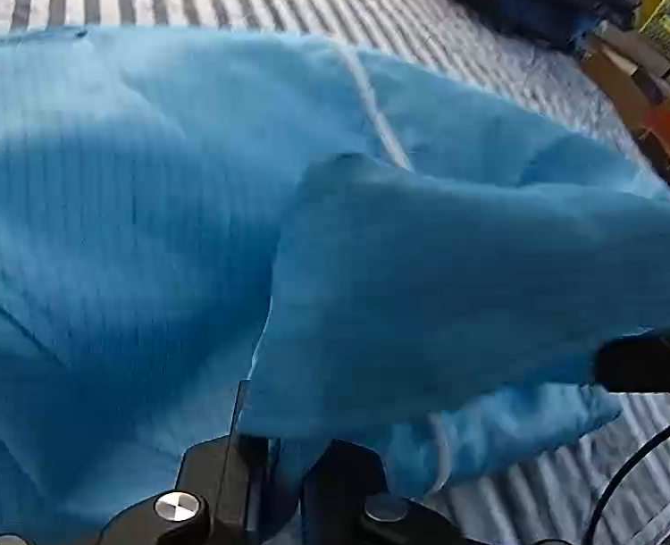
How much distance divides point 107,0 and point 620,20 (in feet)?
1.910

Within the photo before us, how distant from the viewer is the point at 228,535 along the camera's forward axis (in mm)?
74

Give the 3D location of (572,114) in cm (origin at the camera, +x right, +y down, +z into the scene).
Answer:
(27.5, -17.7, 57.4)

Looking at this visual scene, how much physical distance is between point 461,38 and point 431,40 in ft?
0.213

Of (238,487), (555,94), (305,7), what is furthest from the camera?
(555,94)

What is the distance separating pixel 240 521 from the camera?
0.076m

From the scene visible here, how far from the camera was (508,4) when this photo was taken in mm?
533

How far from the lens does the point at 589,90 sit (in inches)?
26.15

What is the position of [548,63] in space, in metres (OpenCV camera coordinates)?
(0.276, -0.262, 0.632)

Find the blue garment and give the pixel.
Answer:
(138,230)

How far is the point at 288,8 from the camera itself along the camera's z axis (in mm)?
392

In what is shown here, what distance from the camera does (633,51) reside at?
2.117 meters

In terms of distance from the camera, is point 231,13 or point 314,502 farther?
point 231,13

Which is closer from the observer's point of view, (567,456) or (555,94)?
(567,456)

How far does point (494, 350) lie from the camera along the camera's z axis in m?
0.092

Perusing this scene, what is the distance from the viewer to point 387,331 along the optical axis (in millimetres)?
88

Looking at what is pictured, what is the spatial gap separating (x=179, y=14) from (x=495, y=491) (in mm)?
340
